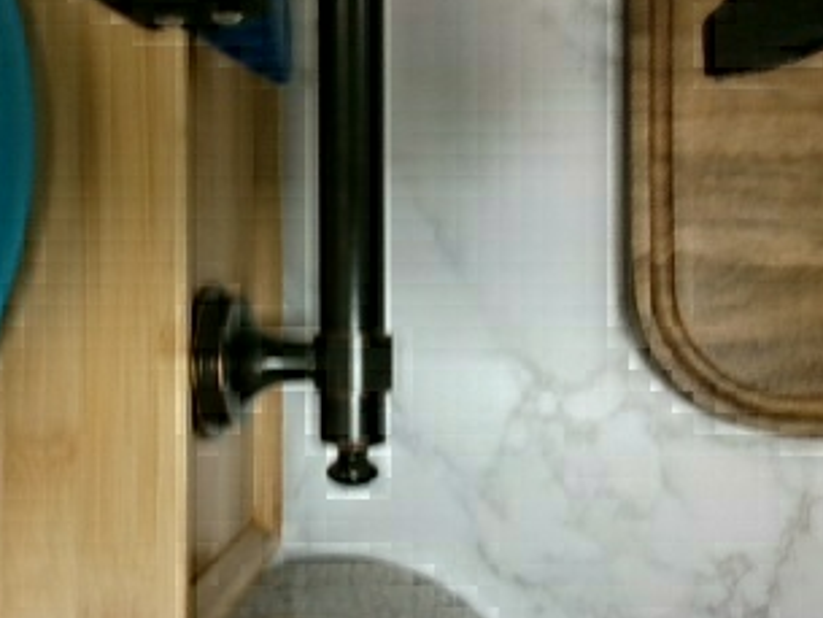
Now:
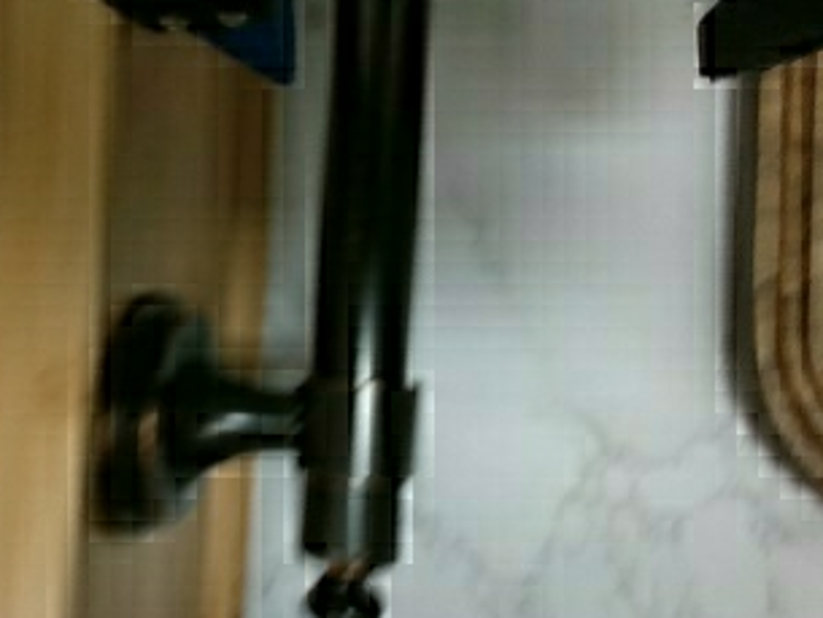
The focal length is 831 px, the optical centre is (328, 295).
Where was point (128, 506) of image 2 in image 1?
[208, 417]
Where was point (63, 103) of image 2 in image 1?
[163, 172]
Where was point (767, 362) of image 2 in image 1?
[646, 312]
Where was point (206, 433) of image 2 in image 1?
[256, 370]
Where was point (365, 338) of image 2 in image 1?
[354, 305]
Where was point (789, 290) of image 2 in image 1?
[659, 260]
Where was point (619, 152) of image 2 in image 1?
[540, 163]
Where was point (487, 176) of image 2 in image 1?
[445, 185]
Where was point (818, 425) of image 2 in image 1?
[686, 354]
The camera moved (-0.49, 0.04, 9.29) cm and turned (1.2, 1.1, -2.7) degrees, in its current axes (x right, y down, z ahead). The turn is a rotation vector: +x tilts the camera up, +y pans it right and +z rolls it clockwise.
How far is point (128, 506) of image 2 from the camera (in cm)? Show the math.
Match in image 1: (208, 417)
Lens distortion: small
Corrected for the turn = (208, 417) rotated by (-1.2, -1.1, 2.7) degrees = (185, 429)
Parallax in y = 429 - 506 = -77 px
Pixels from centre = 429 - 295 = 134 px
Depth = (focal length * move down - pixels from centre * move ahead) / parallax = (831 * 0.04 - 134 * 9.29) / (-77) = (33.24 - 1244.86) / (-77) = -1211.62 / (-77) = 15.7 cm
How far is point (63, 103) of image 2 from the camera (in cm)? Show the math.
Match in image 1: (163, 172)
Lens distortion: small
Corrected for the turn = (163, 172) rotated by (-1.2, -1.1, 2.7) degrees = (152, 181)
Parallax in x = 152 - 63 = 89 px
Pixels from centre = 152 - 328 = -176 px
Depth = (focal length * move right - pixels from centre * move ahead) / parallax = (831 * (-0.49) - (-176) * 9.29) / 89 = (-407.19 - (-1635.04)) / 89 = 1227.85 / 89 = 13.8 cm
